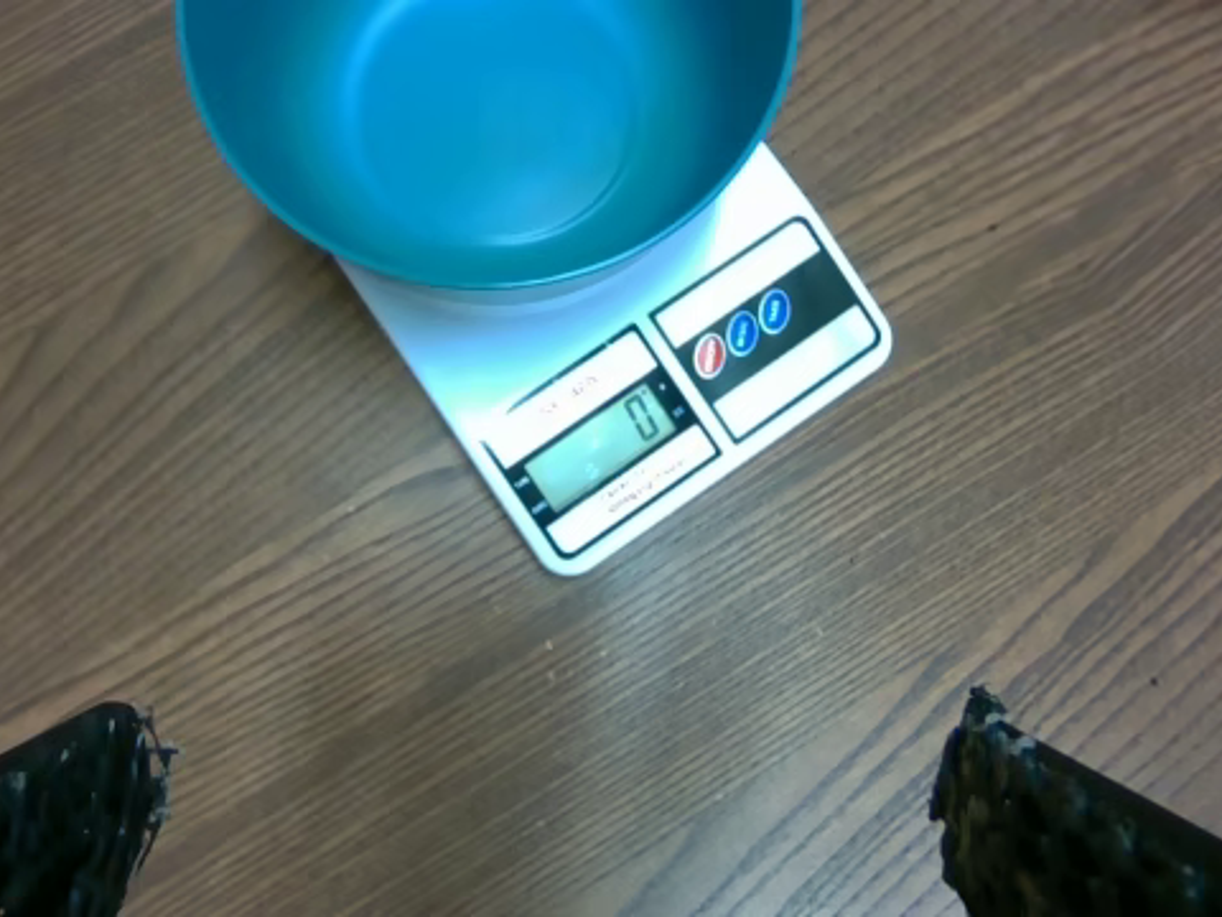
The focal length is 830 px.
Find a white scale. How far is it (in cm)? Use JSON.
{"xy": [617, 383], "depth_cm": 28.9}
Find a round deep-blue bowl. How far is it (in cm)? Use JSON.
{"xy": [482, 141], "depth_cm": 28.1}
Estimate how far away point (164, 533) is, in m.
0.30
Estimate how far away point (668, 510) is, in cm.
29.0
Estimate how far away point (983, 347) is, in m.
0.31
